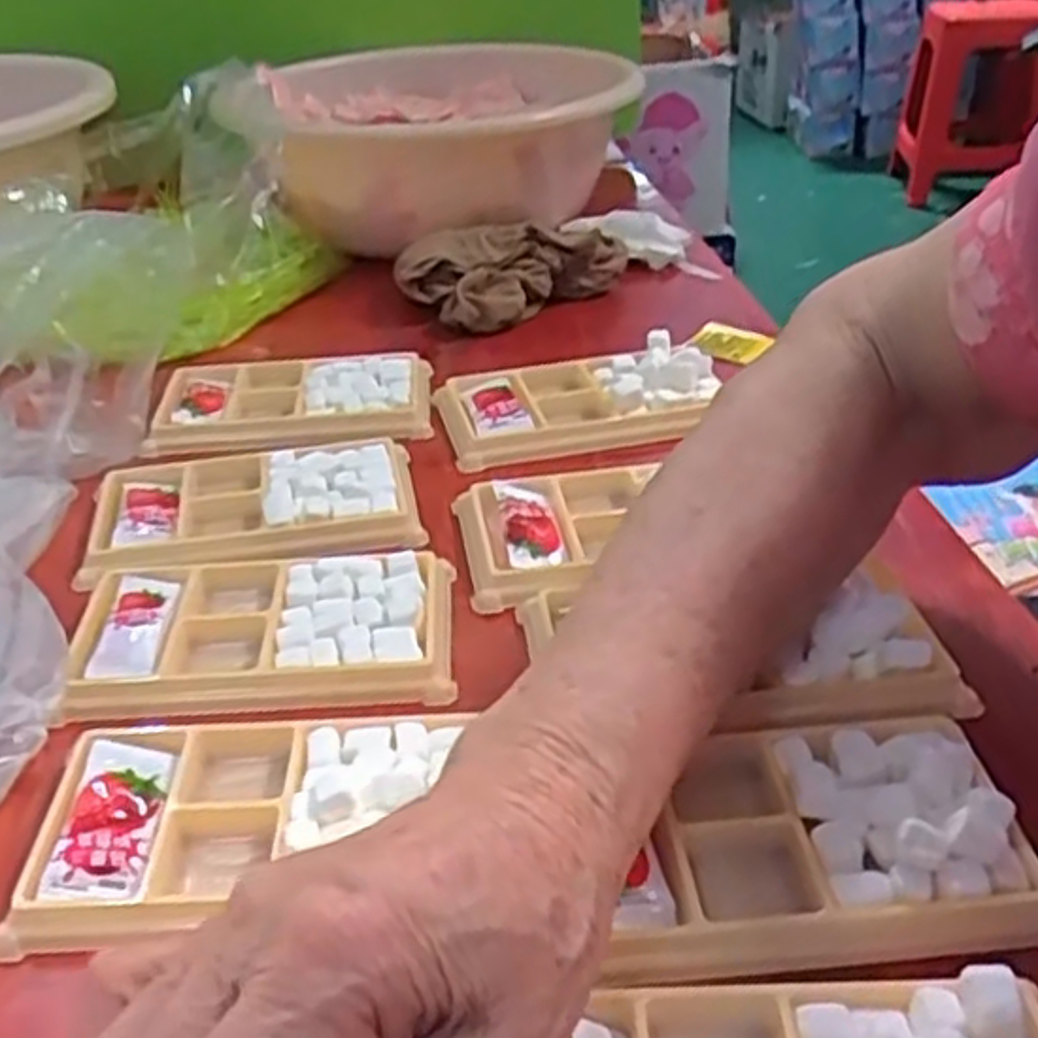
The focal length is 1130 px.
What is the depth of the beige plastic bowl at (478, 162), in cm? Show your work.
Opposite edges: (281, 141), (642, 93)
Real size ≈ 25.2 cm
Size in the image = √((642 − 281)² + (141 − 93)²) = 364 px
Distance from the camera = focal length × real size / size in the image = 1130 × 25.2 / 364 = 78.2 cm
